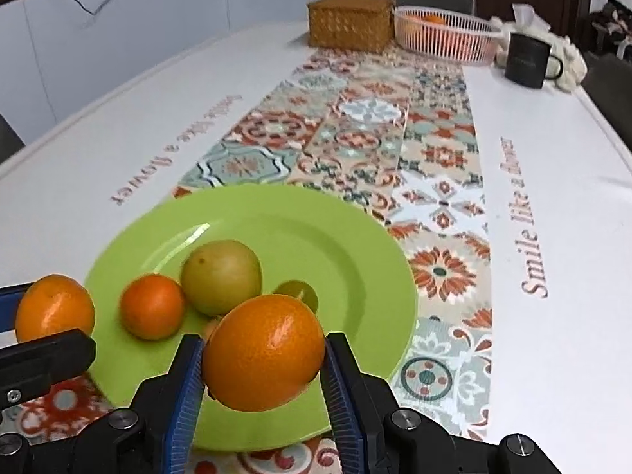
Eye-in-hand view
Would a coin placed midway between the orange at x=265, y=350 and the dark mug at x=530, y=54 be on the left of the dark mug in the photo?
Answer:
yes
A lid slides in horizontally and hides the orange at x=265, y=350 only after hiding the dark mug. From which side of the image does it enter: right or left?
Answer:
right
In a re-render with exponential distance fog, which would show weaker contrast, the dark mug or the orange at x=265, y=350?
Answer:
the dark mug
